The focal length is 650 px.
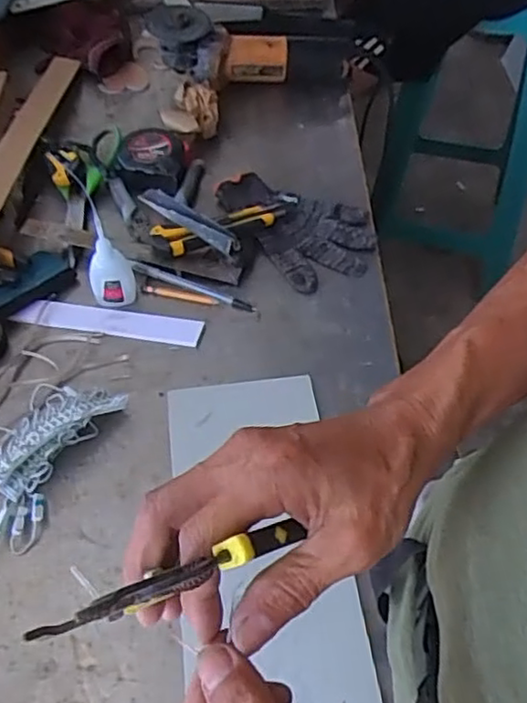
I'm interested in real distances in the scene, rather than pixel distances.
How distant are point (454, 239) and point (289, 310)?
3.800 ft

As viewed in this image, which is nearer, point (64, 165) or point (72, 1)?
point (64, 165)

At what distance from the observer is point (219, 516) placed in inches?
10.38

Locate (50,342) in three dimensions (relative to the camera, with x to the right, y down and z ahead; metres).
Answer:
(-0.217, -0.009, 0.657)

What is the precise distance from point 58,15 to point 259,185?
1.562 feet

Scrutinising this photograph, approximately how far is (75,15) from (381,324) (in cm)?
70.4

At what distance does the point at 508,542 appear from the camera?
0.961 feet

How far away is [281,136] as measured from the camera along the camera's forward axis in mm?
868

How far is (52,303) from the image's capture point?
26.80 inches

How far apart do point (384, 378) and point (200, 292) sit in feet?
0.70

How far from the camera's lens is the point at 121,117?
892 millimetres

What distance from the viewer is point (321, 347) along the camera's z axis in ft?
2.16

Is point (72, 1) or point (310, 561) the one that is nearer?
point (310, 561)

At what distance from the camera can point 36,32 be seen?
38.17 inches

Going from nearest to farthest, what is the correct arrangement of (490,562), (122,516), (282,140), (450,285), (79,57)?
(490,562)
(122,516)
(282,140)
(79,57)
(450,285)

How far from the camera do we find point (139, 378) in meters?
0.64

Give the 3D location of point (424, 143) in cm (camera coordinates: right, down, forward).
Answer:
(42.0, -54.5, 175.2)

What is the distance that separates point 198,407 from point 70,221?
0.31m

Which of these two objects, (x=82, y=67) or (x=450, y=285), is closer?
(x=82, y=67)

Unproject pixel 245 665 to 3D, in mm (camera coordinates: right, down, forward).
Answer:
(-7, 126, 259)

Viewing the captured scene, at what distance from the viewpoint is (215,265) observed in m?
0.72

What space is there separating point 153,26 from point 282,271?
0.40 meters

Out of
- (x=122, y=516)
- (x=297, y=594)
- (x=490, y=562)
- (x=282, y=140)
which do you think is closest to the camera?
(x=297, y=594)
